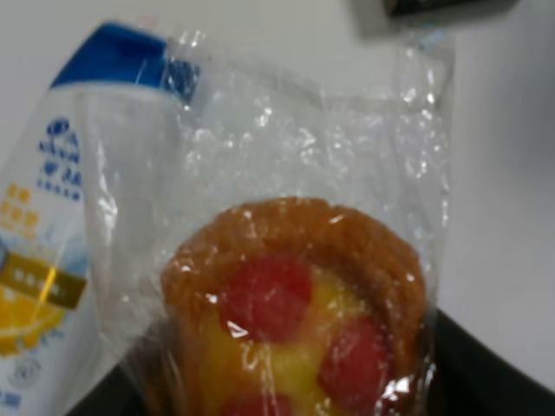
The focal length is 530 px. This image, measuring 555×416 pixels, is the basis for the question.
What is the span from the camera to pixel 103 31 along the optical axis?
20.0cm

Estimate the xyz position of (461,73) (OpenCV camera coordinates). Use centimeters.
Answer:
(7.5, -5.3, 21.7)

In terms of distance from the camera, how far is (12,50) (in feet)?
0.743

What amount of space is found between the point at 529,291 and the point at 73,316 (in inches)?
6.67

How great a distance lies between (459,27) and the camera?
0.721 ft

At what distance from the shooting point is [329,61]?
0.221 m

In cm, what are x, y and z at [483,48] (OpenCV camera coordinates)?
(8.4, -6.4, 21.8)

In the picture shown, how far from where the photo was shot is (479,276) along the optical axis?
208mm

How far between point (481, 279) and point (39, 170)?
0.169 m

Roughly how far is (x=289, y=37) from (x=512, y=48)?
3.59 inches

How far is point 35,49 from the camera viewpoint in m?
0.226

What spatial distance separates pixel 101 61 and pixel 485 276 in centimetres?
16.7

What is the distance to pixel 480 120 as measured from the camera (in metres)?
0.215

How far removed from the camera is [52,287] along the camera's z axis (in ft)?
0.592

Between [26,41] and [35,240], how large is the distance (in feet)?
0.317

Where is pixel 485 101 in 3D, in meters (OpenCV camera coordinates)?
(0.084, -0.041, 0.215)

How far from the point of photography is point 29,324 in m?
0.179

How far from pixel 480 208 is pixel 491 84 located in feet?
0.167
